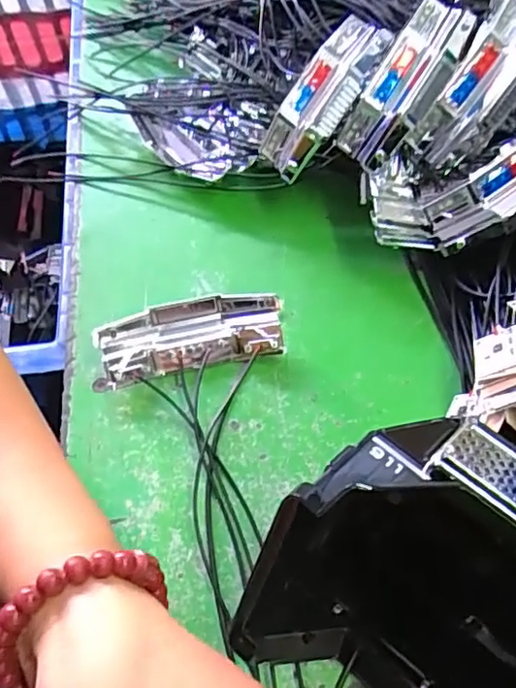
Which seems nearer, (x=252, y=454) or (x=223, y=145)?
(x=252, y=454)

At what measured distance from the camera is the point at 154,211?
41.3 centimetres

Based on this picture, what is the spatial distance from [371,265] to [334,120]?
0.287ft

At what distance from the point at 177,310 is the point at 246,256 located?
6.7 cm

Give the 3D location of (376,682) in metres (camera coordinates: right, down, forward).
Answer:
(0.049, 0.139, 0.241)

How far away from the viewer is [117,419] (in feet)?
1.078

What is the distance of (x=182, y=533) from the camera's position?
0.290 metres

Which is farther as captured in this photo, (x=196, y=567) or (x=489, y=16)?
(x=489, y=16)

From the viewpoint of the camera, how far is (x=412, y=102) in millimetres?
341

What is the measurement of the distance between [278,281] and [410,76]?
13.4 centimetres

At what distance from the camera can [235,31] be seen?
1.476ft

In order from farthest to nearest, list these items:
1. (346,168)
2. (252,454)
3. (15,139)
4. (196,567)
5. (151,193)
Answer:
(15,139)
(151,193)
(346,168)
(252,454)
(196,567)

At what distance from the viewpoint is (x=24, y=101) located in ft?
2.964

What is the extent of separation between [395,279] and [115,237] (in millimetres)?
179

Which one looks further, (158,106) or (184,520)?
(158,106)

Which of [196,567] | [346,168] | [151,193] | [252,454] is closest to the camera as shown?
[196,567]

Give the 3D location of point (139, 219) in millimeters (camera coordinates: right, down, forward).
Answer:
(-77, -80, 410)

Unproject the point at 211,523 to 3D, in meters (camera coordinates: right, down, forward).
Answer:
(-0.022, 0.086, 0.292)

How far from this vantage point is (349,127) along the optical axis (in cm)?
35.6

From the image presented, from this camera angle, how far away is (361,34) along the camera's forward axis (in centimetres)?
36.5

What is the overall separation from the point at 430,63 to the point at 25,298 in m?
0.546

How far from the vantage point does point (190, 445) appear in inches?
12.54

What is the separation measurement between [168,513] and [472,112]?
0.270 metres
